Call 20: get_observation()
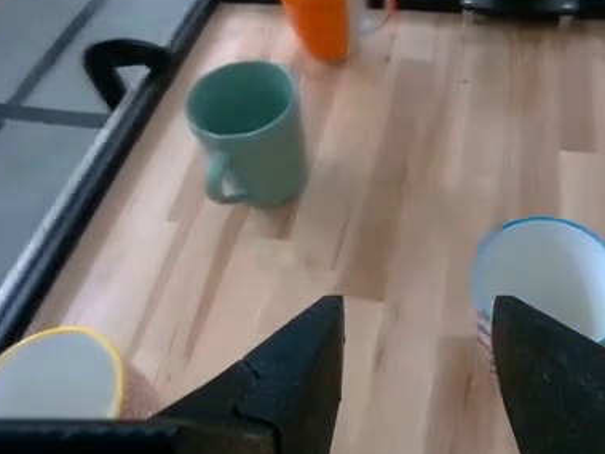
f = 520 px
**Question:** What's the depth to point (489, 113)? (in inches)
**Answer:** Somewhere near 19.1 inches.

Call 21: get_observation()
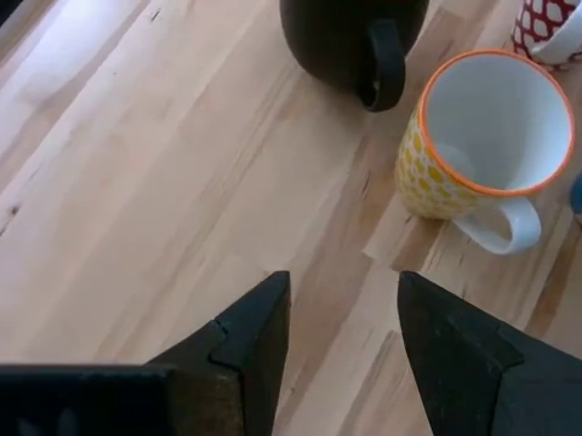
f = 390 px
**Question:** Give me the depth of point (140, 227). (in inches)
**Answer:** Maybe 12.1 inches.

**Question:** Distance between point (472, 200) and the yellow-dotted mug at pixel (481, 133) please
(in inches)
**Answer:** It comes to 3.4 inches.

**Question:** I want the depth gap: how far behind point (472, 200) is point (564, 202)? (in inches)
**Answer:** Depth difference is 3.5 inches.

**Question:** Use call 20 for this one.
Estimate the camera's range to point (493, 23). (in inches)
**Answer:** Roughly 22.1 inches from the viewpoint.

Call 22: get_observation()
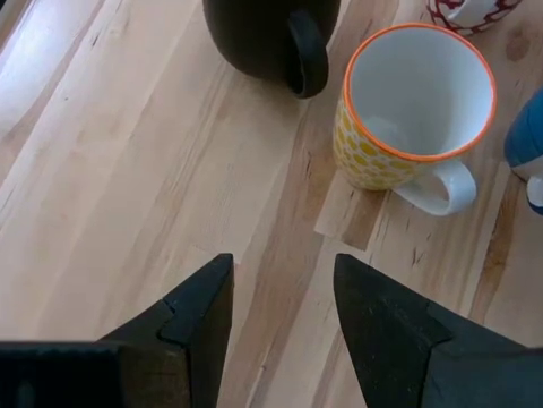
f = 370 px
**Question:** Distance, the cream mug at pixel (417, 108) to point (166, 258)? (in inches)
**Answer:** Close to 8.9 inches.

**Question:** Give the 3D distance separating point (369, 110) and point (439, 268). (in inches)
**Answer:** Approximately 5.4 inches.

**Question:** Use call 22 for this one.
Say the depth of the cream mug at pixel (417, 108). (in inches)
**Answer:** It's roughly 10.8 inches from the lens.

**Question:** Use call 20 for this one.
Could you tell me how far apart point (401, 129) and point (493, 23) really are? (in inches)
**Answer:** Roughly 7.7 inches in a straight line.

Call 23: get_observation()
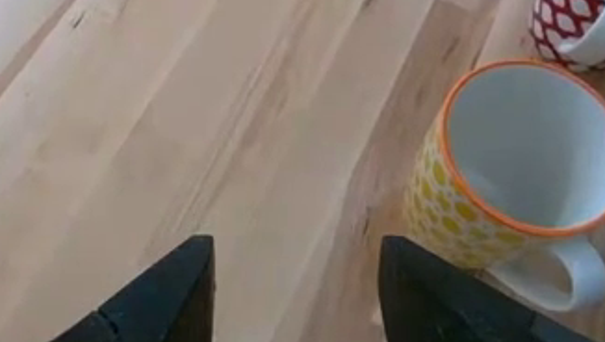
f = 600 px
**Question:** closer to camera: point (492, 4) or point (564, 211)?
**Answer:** Point (564, 211), it seems.

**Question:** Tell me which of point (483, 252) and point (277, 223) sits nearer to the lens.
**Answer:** Point (483, 252) is closest.

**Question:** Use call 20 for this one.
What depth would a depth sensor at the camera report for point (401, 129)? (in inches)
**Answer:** 19.4 inches or so.

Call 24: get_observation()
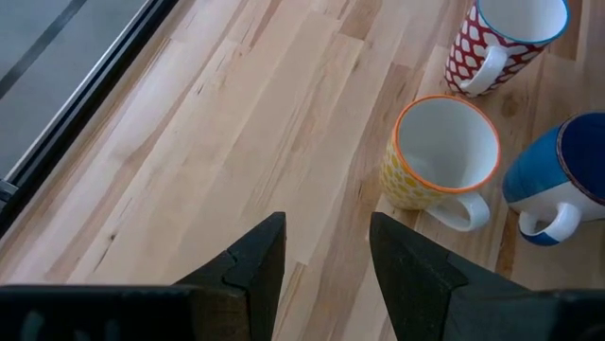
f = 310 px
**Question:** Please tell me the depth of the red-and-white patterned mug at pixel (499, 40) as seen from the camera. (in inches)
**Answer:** The red-and-white patterned mug at pixel (499, 40) sits about 11.0 inches away.

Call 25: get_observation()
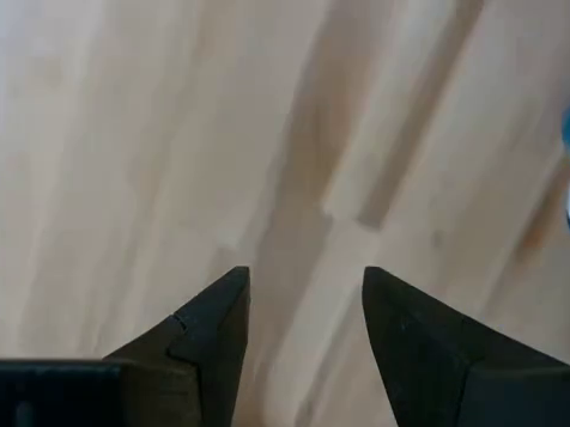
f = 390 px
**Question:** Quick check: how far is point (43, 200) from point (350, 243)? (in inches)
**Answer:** About 8.5 inches, straight-line.

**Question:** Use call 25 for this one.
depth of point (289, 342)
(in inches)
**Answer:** Somewhere near 11.3 inches.

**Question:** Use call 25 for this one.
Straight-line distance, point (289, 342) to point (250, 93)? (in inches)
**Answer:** Straight line: 7.0 inches.

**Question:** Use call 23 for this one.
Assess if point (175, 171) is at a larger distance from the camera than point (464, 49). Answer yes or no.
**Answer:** No

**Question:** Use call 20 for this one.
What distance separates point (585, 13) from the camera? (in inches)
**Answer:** Looks like 21.3 inches.

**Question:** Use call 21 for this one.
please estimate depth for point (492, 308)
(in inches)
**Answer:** Estimated at 11.1 inches.

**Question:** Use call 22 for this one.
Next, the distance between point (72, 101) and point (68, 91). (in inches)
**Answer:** I get 0.5 inches.

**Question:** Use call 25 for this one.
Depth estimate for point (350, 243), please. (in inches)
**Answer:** I'd say 10.6 inches.

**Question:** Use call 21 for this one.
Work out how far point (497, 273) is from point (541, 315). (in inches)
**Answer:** approx 1.7 inches

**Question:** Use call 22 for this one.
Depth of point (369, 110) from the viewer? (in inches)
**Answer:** The camera is 12.0 inches from point (369, 110).

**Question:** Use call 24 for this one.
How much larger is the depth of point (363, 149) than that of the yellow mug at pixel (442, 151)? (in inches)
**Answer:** by 1.9 inches

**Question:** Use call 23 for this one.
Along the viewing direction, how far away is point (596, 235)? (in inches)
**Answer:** Looks like 14.7 inches.

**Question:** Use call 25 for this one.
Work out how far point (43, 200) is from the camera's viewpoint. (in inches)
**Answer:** That's 10.5 inches.

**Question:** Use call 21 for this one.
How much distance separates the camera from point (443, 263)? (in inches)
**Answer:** Looks like 11.5 inches.

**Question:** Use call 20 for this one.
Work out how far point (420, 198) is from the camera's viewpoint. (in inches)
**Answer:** It's about 17.4 inches away.

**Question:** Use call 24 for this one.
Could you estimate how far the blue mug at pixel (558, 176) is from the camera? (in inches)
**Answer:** About 9.8 inches.

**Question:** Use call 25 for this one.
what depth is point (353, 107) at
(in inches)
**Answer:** That's 9.8 inches.

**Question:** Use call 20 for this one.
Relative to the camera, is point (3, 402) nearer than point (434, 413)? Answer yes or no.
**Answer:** Yes

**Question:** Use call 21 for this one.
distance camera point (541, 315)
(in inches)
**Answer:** Depth: 11.0 inches.

